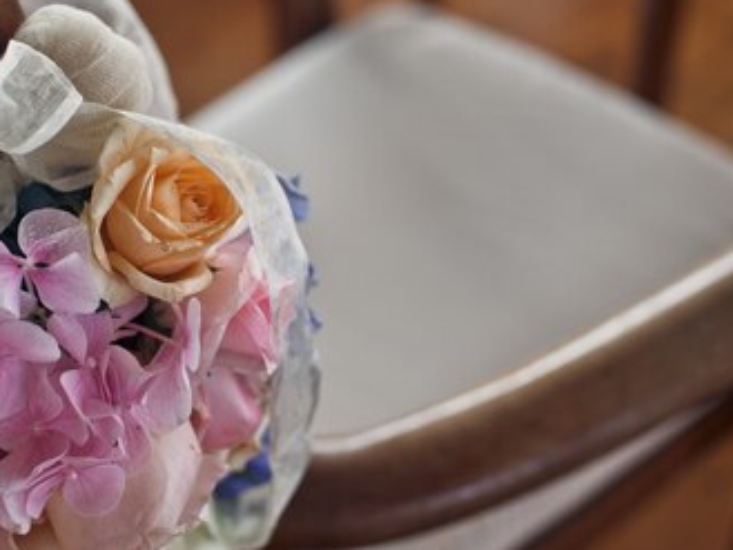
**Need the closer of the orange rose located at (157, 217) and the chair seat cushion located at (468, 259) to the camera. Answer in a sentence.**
Comparing how far the orange rose located at (157, 217) and the chair seat cushion located at (468, 259) are from the camera, the nearer is the orange rose.

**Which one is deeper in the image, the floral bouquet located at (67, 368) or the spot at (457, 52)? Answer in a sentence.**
Of the spot at (457, 52) and the floral bouquet located at (67, 368), the one farther from the camera is the spot at (457, 52).

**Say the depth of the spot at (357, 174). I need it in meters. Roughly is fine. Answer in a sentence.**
Along the camera's viewing axis, the spot at (357, 174) is 1.25 meters out.

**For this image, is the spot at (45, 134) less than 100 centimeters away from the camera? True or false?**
true

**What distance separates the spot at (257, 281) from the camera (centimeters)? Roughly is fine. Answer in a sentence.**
The spot at (257, 281) is at a depth of 70 centimeters.

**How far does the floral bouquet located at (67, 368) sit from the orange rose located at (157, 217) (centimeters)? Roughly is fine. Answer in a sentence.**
The distance separating the orange rose located at (157, 217) and the floral bouquet located at (67, 368) is roughly 6 centimeters.

